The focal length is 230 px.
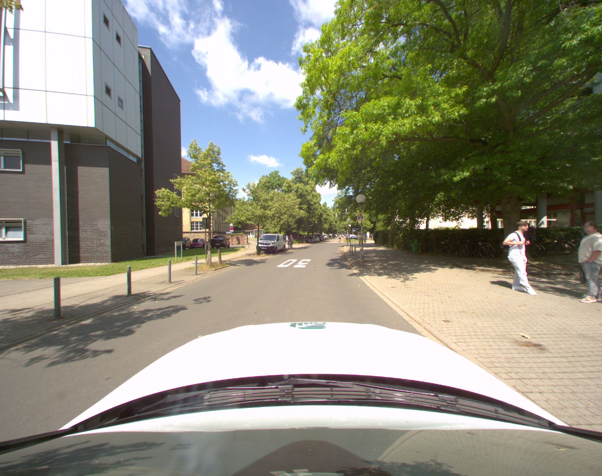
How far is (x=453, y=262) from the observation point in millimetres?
10683

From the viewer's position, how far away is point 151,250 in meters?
19.5

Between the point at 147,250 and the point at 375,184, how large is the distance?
19363 millimetres

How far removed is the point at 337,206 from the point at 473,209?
2977cm

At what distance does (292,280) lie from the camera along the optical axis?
7.74 meters

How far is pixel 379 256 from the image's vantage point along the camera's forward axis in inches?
598

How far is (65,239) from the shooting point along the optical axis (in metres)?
12.8

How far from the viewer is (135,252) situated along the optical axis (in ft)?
54.0

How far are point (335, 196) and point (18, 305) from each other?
88.5 feet

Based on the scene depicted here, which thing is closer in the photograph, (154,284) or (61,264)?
(154,284)

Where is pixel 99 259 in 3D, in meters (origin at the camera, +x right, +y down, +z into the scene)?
(-12.39, 1.36, 13.54)

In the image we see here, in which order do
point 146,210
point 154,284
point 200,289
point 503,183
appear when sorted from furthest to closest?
point 146,210, point 503,183, point 154,284, point 200,289

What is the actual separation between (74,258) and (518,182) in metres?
22.9

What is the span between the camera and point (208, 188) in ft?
38.6

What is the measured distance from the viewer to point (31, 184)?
12745 millimetres

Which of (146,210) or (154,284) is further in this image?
(146,210)

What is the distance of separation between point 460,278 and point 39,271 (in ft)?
56.1

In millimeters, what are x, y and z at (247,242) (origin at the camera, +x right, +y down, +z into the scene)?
(-10836, 1170, 42110)

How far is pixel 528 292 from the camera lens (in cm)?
543

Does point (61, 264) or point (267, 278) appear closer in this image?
point (267, 278)

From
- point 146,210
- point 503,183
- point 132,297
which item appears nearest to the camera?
point 132,297

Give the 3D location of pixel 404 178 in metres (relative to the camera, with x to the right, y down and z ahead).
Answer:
(4.34, -2.51, 9.86)

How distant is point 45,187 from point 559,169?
24.0m
